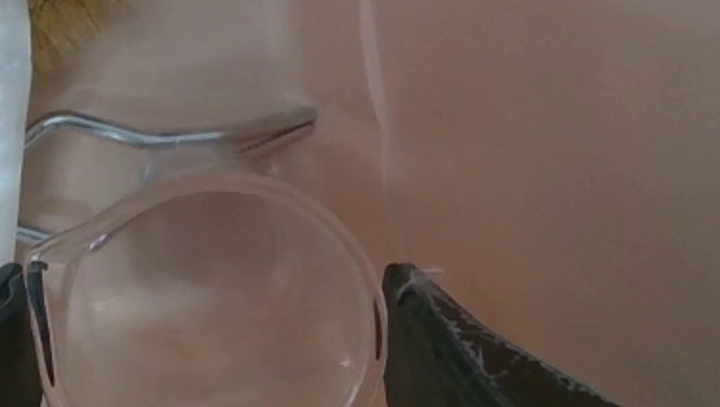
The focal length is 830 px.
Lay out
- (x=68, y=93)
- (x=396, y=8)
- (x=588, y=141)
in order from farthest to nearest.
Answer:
(x=68, y=93) > (x=396, y=8) > (x=588, y=141)

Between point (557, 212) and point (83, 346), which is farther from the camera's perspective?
point (83, 346)

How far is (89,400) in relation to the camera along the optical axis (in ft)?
0.635

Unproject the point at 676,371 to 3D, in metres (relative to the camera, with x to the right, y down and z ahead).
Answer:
(0.043, 0.023, 0.121)

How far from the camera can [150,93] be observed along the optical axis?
19.8 cm

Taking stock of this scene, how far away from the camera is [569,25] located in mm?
121

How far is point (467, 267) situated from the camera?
0.171 m

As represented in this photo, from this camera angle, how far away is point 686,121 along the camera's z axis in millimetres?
106

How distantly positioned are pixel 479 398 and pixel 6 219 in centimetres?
13.5

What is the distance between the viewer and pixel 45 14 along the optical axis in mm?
179

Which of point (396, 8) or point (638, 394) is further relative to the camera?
point (396, 8)

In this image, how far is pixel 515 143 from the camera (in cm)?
14.4

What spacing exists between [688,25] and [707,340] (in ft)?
0.135

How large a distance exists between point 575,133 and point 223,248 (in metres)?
0.102

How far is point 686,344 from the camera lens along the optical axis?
118mm

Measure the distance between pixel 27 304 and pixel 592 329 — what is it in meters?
0.088

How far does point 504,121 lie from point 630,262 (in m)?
0.034

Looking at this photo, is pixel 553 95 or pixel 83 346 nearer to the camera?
pixel 553 95

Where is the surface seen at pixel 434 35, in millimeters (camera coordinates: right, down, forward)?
(14, -32, 159)

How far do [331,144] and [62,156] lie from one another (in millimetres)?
66

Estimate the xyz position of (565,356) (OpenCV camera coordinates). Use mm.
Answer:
(34, 25, 146)

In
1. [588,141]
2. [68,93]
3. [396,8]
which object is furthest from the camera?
[68,93]

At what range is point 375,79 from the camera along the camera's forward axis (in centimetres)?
18.5
